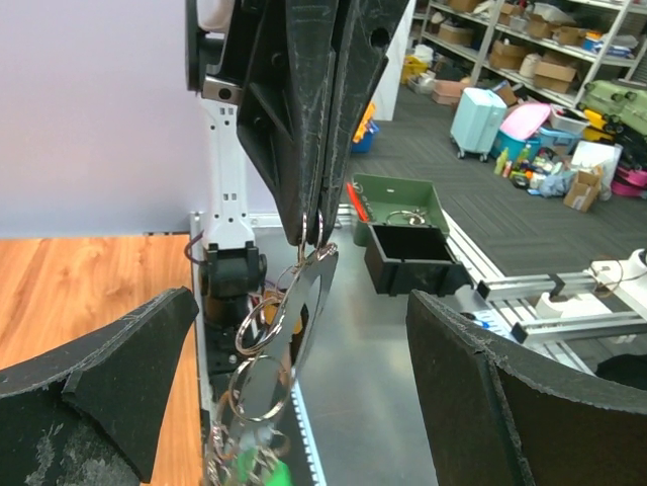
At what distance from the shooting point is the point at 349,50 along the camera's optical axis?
0.165m

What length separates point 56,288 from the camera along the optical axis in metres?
0.658

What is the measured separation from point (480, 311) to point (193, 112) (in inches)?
24.33

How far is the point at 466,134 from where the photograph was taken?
12.087ft

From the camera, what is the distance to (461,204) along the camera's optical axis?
9.873 ft

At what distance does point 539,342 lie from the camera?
0.731 metres

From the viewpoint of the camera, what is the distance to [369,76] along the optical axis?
168mm

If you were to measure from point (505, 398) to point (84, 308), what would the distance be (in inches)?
26.99

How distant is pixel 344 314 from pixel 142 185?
0.456 meters

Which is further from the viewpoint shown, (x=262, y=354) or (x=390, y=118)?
(x=390, y=118)

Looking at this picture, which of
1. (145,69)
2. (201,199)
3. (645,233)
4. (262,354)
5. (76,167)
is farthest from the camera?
(645,233)

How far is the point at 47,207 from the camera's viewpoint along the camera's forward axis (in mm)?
791

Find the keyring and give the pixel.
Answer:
(268,301)

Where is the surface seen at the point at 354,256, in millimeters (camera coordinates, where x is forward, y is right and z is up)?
(857, 59, -27)

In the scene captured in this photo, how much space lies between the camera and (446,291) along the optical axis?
2.573ft

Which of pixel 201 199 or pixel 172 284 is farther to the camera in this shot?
pixel 201 199

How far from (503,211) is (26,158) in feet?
9.478

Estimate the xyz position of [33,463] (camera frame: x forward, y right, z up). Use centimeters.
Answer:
(6.2, -4.3, -3.3)
